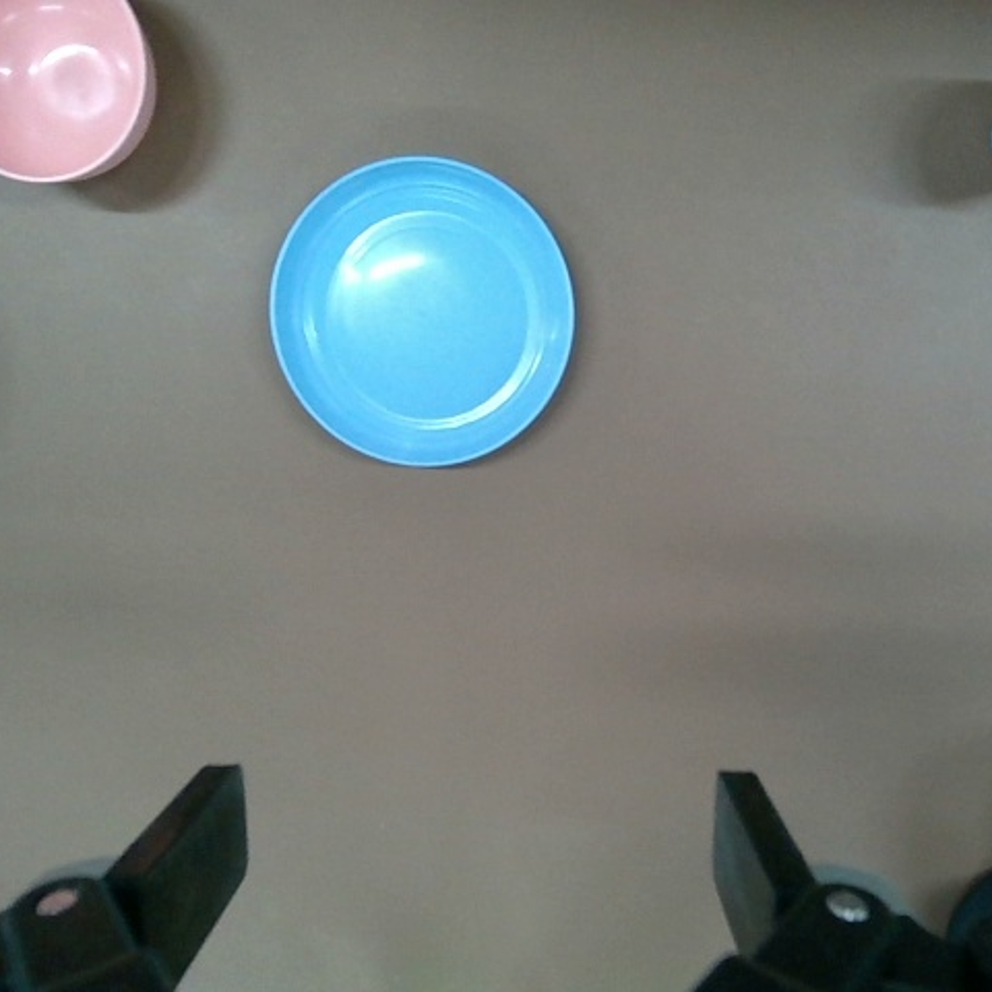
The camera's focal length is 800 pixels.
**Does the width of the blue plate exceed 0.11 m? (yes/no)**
yes

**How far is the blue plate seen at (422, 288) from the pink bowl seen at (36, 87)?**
0.273 m

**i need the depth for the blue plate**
0.535 m

